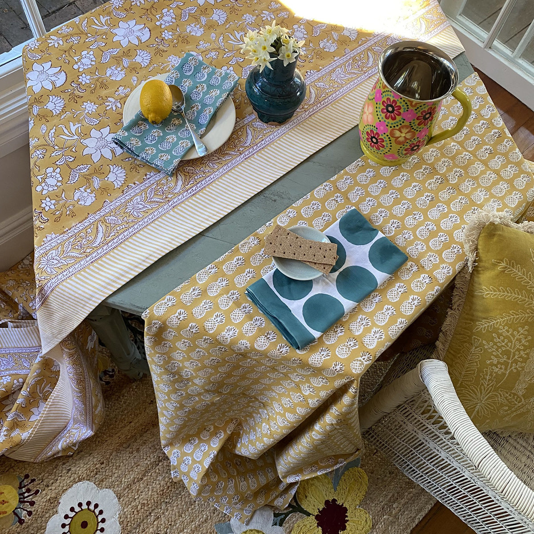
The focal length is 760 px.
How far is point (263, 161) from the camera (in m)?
1.265
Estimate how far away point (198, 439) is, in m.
1.423
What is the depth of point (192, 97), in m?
1.284
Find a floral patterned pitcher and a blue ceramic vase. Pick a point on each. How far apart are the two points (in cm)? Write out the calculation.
Floral patterned pitcher: pixel (408, 102), depth: about 113.9 cm
Blue ceramic vase: pixel (275, 91), depth: about 123.2 cm
Offset in the image plane: about 20.2 cm
Depth offset = 123.2 - 113.9 = 9.3 cm
Straight-line distance = sqrt(offset in the image plane^2 + depth offset^2) = sqrt(20.2^2 + 9.3^2) = 22.2 cm
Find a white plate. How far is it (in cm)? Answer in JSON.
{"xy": [211, 132], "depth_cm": 126.5}
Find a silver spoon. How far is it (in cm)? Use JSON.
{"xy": [181, 109], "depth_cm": 127.9}
